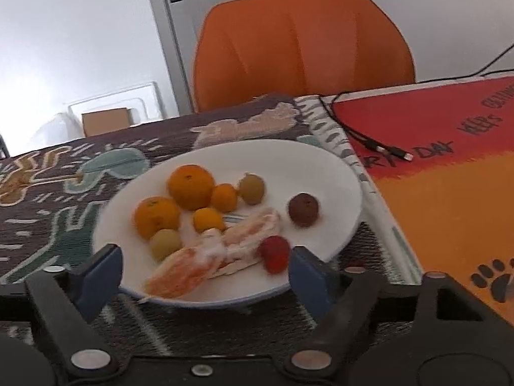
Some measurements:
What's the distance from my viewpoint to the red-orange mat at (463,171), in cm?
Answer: ~31 cm.
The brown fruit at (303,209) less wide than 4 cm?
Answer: Yes.
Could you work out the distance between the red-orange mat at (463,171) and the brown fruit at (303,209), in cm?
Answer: ~19 cm.
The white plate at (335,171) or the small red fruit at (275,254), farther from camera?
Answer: The white plate.
